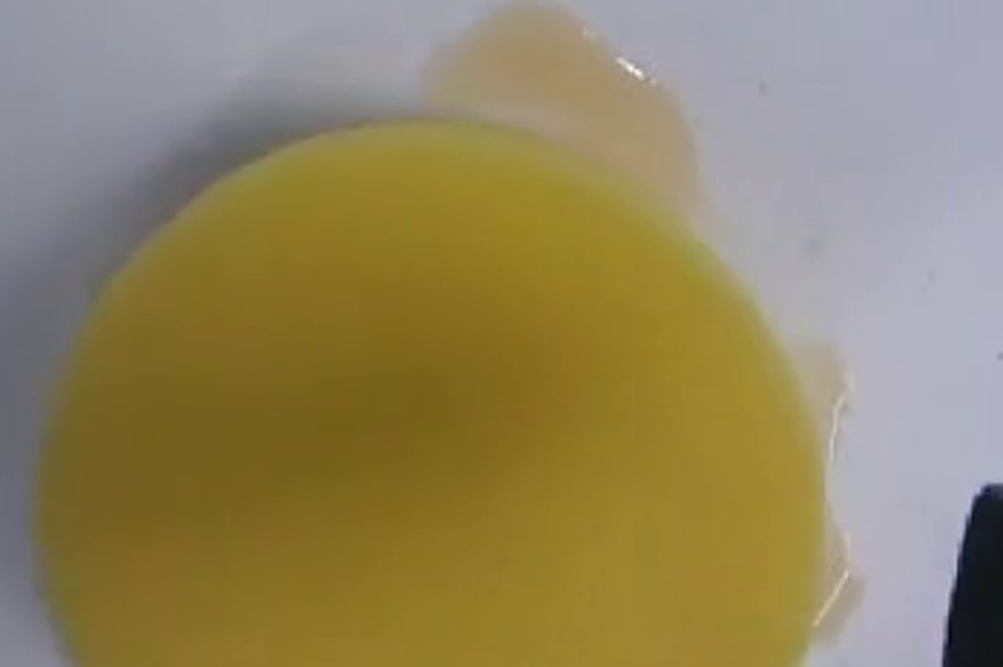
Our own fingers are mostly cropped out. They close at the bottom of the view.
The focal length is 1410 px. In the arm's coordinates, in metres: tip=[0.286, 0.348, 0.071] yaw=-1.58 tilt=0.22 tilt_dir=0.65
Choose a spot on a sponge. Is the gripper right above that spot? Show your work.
Sponge: pixel (435, 501)
Going straight down, the gripper lands at: (514, 457)
Offset right in the image ≈ -0.010 m
Offset up in the image ≈ -0.006 m
Image right, in the arm's axes = (cos(yaw), sin(yaw)) = (cos(-1.58), sin(-1.58)) = (-0.009, -1.000)
Image up, in the arm's axes = (-sin(yaw), cos(yaw)) = (1.000, -0.009)
Move = offset right × image right + offset up × image up = -0.010 × (-0.009, -1.000) + (-0.006) × (1.000, -0.009) = (-0.006, 0.010) m
New position = tip + move = (0.286, 0.348) + (-0.006, 0.010) = (0.280, 0.358) m
Length of the move = √((-0.006)² + 0.010²) = 0.012 m
Lined up (within 0.02 m)? 0.012 < 0.02, so yes
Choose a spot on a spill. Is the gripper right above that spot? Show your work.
Spill: pixel (564, 90)
Going straight down, the gripper lands at: (514, 457)
Offset right in the image ≈ 0.003 m
Offset up in the image ≈ 0.043 m
Image right, in the arm's axes = (cos(yaw), sin(yaw)) = (cos(-1.58), sin(-1.58)) = (-0.009, -1.000)
Image up, in the arm's axes = (-sin(yaw), cos(yaw)) = (1.000, -0.009)
Move = offset right × image right + offset up × image up = 0.003 × (-0.009, -1.000) + 0.043 × (1.000, -0.009) = (0.043, -0.003) m
New position = tip + move = (0.286, 0.348) + (0.043, -0.003) = (0.329, 0.345) m
Length of the move = √(0.043² + (-0.003)²) = 0.043 m
Lined up (within 0.02 m)? 0.043 ≥ 0.02, so no
